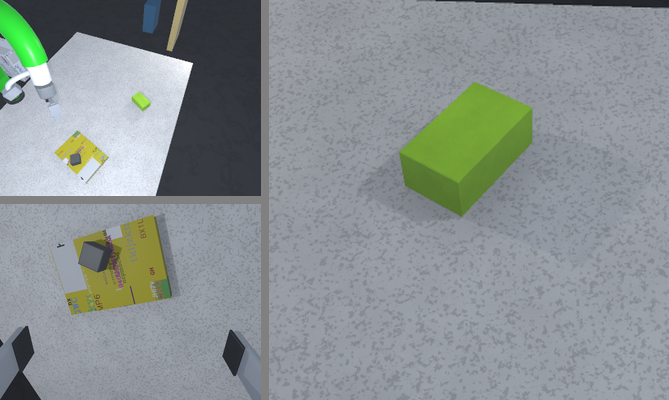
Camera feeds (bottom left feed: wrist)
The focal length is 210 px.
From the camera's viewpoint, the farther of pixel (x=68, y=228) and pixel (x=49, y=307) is pixel (x=49, y=307).
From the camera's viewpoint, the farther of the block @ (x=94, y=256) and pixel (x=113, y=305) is pixel (x=113, y=305).
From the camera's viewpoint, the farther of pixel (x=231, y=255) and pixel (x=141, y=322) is pixel (x=141, y=322).
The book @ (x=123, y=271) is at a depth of 325 mm.
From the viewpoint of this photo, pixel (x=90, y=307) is 358 mm away.
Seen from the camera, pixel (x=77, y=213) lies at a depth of 341 mm.
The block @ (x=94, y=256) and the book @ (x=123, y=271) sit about 52 mm from each other.
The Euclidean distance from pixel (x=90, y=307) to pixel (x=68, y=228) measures 139 mm.
